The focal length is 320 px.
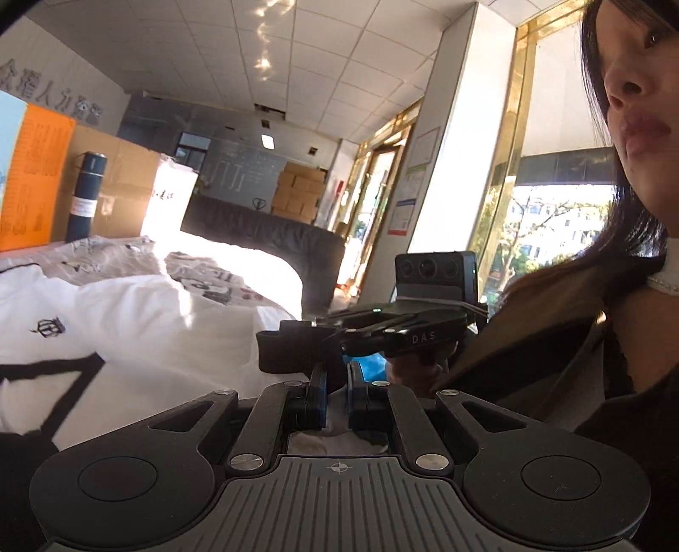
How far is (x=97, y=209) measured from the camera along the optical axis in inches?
24.74

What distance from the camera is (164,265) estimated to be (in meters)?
0.622

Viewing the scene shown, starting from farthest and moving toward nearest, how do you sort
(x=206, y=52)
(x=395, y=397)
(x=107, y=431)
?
(x=206, y=52), (x=107, y=431), (x=395, y=397)

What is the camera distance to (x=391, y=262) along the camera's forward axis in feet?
5.337

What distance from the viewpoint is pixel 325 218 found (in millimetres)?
5098

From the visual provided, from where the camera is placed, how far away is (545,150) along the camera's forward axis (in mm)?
2567

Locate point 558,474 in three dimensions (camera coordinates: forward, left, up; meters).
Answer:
(0.047, -0.046, -0.038)

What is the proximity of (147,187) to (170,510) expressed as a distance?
1033 mm

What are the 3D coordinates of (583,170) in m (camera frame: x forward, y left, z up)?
(2.121, -2.228, 1.116)

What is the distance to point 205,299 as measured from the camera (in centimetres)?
46.9

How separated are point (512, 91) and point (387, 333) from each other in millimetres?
1878

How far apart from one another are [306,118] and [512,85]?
391.0 cm

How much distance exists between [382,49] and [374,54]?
14.3 centimetres

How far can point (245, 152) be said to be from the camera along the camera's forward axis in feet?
17.059

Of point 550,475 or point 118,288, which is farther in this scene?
point 118,288

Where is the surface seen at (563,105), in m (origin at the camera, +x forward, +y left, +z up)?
(1.807, -1.854, 1.553)

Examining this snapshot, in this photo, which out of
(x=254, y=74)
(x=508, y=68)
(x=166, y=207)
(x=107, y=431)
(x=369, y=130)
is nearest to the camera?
(x=107, y=431)

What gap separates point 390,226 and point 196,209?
1.341 m

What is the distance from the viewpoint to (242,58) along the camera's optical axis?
2848 millimetres

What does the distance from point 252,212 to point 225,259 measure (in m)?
1.317

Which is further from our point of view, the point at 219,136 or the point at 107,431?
the point at 219,136

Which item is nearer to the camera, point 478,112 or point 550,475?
point 550,475

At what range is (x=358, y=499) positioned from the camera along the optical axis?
50mm
